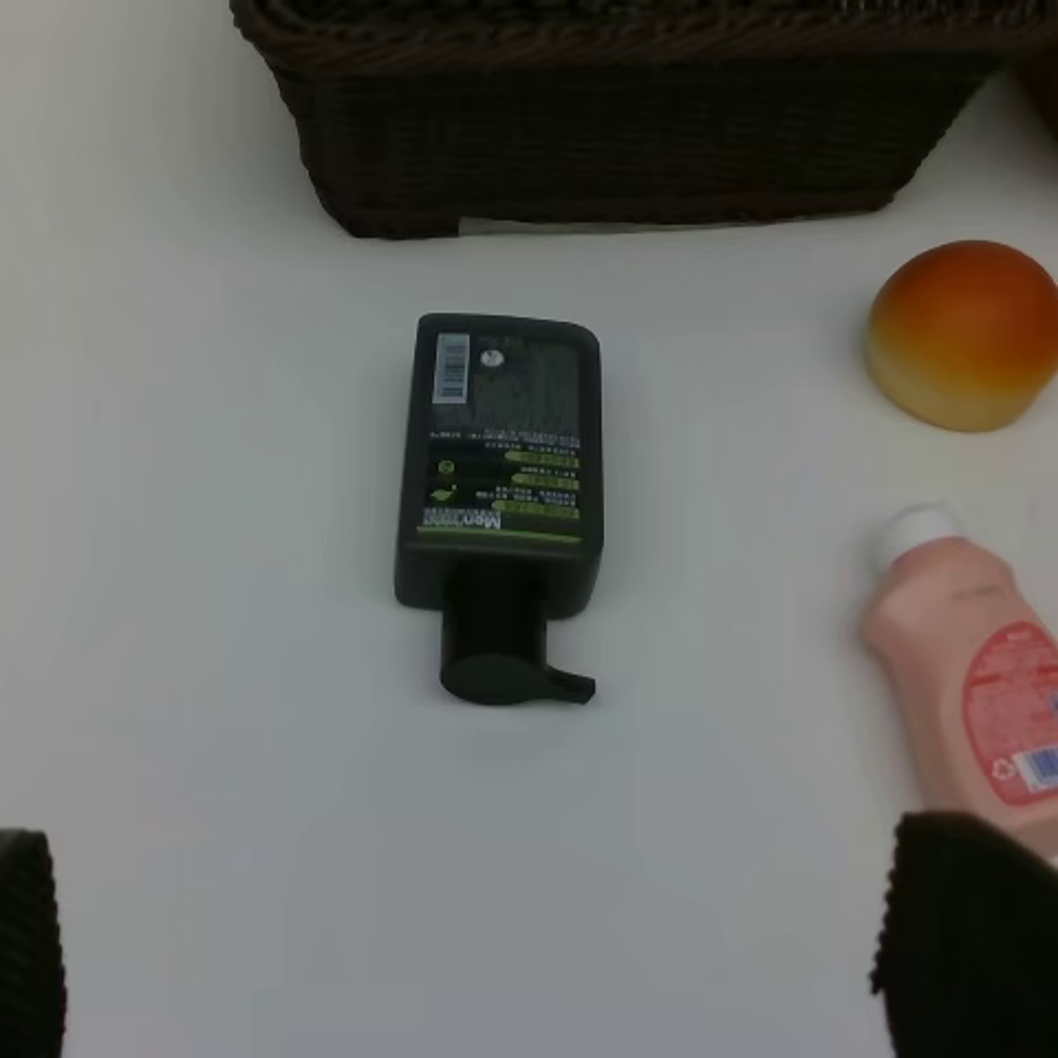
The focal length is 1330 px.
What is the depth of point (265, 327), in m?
0.50
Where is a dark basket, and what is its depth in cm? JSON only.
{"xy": [446, 111], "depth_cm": 47.0}
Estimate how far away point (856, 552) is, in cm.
45.5
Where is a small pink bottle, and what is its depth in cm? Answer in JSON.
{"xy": [1012, 739], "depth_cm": 37.6}
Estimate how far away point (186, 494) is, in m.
0.45
